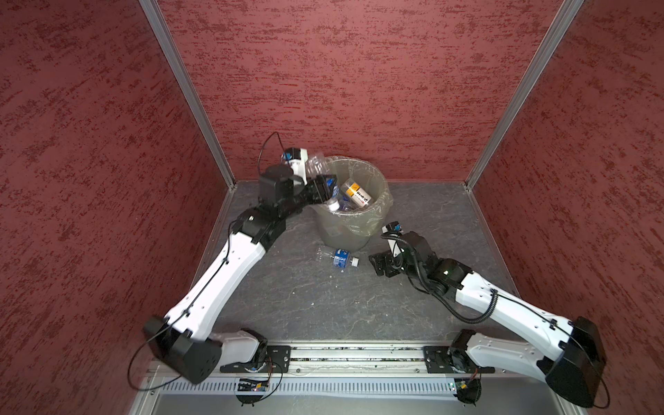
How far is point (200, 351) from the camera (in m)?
0.399
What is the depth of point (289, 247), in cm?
101.2
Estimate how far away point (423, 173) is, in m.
1.228
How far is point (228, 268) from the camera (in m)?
0.447
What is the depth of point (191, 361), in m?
0.388
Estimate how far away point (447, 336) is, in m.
0.804
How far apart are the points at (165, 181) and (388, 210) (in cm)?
73.5
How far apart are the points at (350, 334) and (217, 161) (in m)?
0.925
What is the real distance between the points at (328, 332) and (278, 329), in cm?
16.5
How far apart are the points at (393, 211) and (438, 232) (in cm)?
20.8
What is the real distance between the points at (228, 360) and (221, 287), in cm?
23.9
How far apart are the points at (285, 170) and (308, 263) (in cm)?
53.0
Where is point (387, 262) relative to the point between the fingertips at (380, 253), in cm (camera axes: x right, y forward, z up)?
0.0, -11.0, -0.4
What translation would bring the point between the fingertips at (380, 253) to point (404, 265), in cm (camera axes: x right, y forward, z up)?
4.1, -13.9, -0.4
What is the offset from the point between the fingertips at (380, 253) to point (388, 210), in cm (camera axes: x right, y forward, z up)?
3.3, 4.5, 13.8
